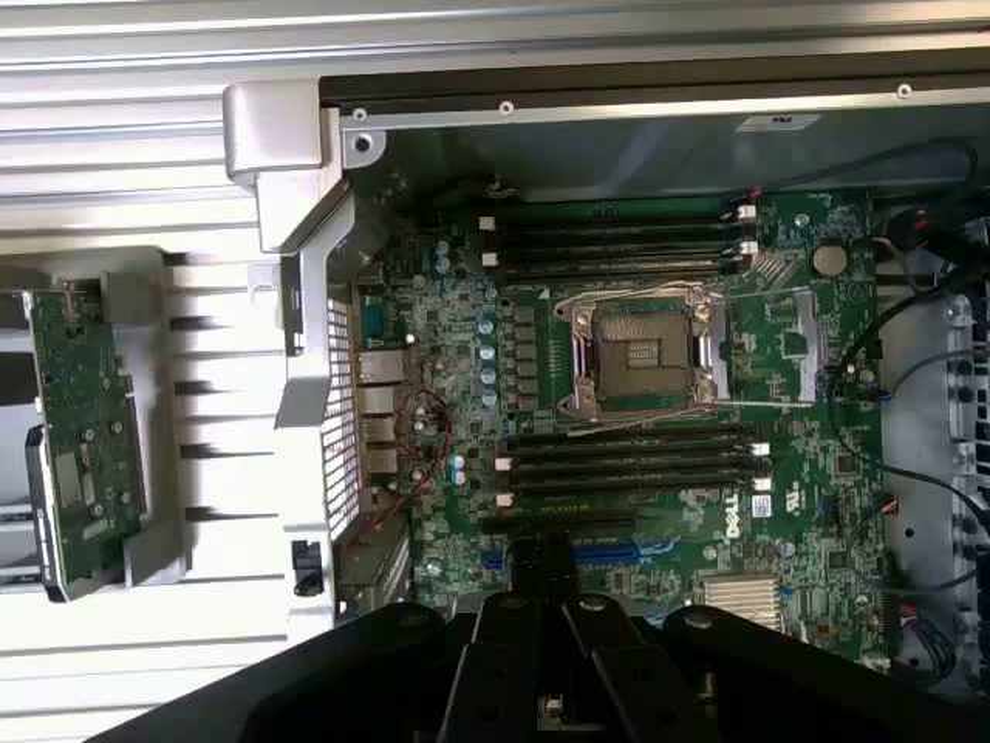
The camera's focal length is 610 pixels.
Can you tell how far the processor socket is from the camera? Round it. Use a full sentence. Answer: The processor socket has a depth from the camera of 36 cm.
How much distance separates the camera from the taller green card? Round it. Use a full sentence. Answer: The image puts the taller green card at a depth of 32 cm.
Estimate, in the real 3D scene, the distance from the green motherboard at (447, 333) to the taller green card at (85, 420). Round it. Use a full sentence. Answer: As the crow flies, the green motherboard to the taller green card is 20 cm.
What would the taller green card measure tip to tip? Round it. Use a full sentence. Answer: The longest measurement of the taller green card is around 16 cm.
